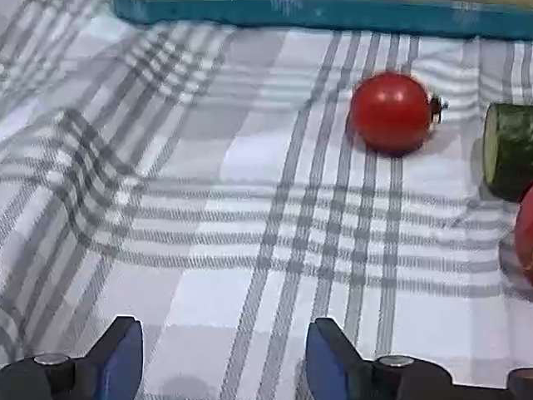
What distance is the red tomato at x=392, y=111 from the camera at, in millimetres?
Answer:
244 millimetres.
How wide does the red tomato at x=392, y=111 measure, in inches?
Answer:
1.4 inches.
